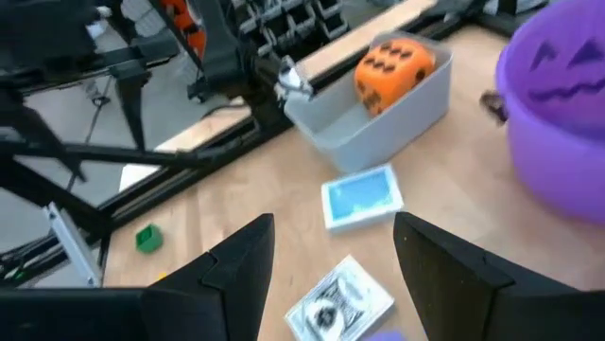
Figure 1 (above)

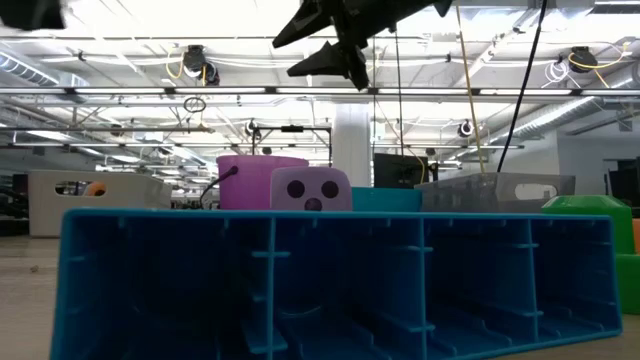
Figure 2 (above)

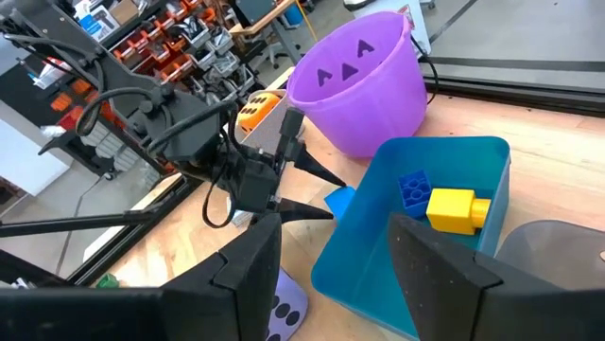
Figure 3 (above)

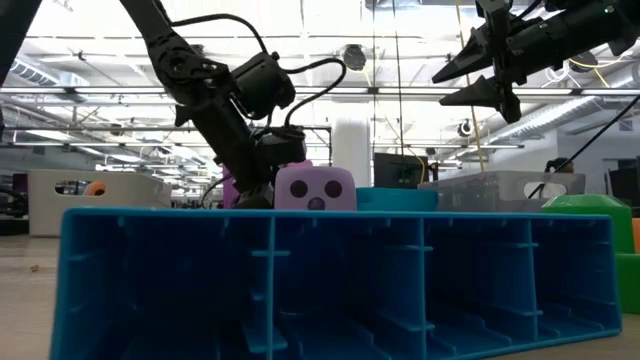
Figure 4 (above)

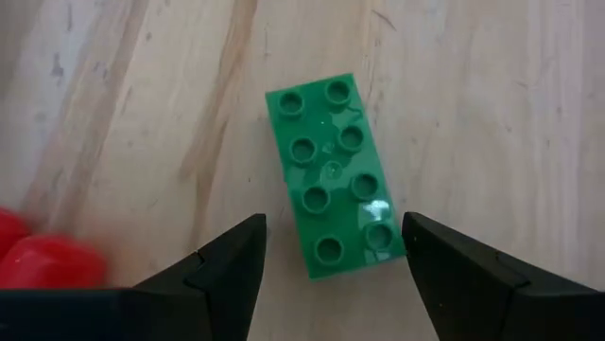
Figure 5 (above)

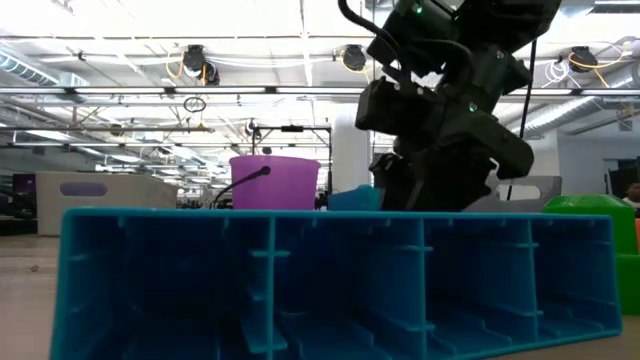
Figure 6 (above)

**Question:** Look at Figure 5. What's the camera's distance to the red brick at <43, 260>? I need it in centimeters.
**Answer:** 9.2cm

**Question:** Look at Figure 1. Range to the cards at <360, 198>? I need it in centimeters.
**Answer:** 36.0cm

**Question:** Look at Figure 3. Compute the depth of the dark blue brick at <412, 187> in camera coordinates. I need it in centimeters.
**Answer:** 33.5cm

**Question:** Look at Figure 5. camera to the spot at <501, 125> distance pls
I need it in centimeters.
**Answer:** 12.1cm

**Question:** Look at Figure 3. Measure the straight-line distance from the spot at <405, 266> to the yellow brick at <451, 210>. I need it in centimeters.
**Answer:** 21.6cm

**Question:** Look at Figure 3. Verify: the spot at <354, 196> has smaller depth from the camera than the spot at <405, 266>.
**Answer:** No

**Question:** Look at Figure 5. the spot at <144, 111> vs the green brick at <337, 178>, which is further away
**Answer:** The spot at <144, 111>

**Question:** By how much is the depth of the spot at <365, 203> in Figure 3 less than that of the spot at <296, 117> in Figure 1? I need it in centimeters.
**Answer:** 8.4cm

